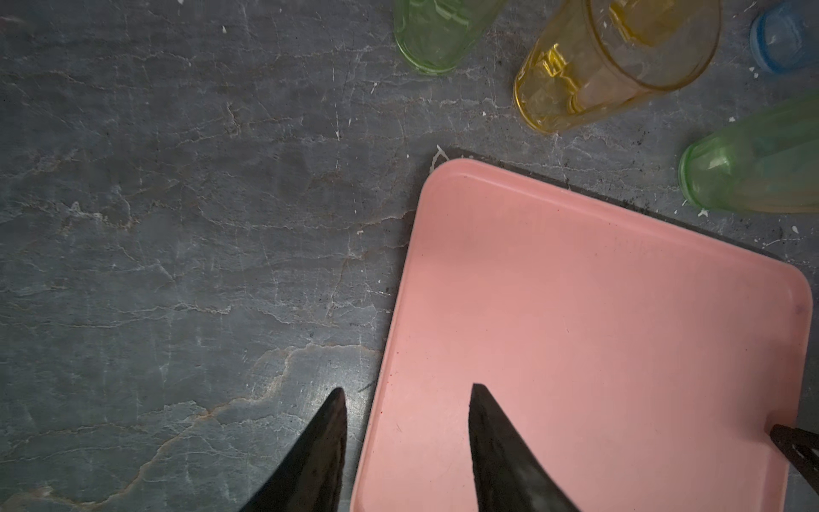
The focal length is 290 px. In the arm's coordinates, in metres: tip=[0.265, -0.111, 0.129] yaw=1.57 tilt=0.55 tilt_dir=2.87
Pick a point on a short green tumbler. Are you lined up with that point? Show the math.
Short green tumbler: at (726, 175)
Going straight down, the gripper lands at: (379, 327)
Offset right in the image ≈ 0.263 m
Offset up in the image ≈ 0.107 m
Image right, in the arm's axes = (cos(yaw), sin(yaw)) = (cos(1.57), sin(1.57)) = (0.001, 1.000)
Image up, in the arm's axes = (-sin(yaw), cos(yaw)) = (-1.000, 0.001)
Move = offset right · image right + offset up · image up = 0.263 · (0.001, 1.000) + 0.107 · (-1.000, 0.001) = (-0.107, 0.263) m
Target = tip + move = (0.265, -0.111) + (-0.107, 0.263) = (0.158, 0.152) m
Length of the move = √((-0.107)² + 0.263²) = 0.284 m
Lined up (within 0.02 m)? 0.284 ≥ 0.02, so no
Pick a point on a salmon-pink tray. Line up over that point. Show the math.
Salmon-pink tray: at (629, 331)
Going straight down, the gripper lands at: (379, 327)
Offset right in the image ≈ 0.212 m
Offset up in the image ≈ -0.011 m
Image right, in the arm's axes = (cos(yaw), sin(yaw)) = (cos(1.57), sin(1.57)) = (0.001, 1.000)
Image up, in the arm's axes = (-sin(yaw), cos(yaw)) = (-1.000, 0.001)
Move = offset right · image right + offset up · image up = 0.212 · (0.001, 1.000) + (-0.011) · (-1.000, 0.001) = (0.011, 0.212) m
Target = tip + move = (0.265, -0.111) + (0.011, 0.212) = (0.276, 0.101) m
Length of the move = √(0.011² + 0.212²) = 0.212 m
Lined up before moving (within 0.02 m)? 0.212 ≥ 0.02, so no
